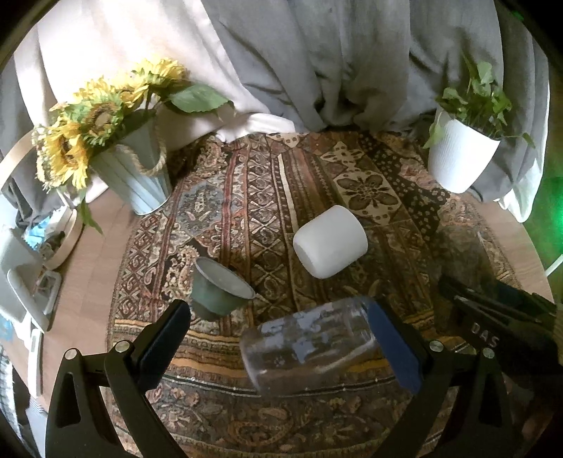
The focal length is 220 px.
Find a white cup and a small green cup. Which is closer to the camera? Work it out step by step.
White cup: pixel (331, 241), depth ≈ 21.8 cm
Small green cup: pixel (218, 292), depth ≈ 19.2 cm
Depths: 19.2 < 21.8
Closer: small green cup
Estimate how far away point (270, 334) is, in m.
0.160
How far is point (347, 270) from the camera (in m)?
0.257
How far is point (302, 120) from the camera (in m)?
0.400
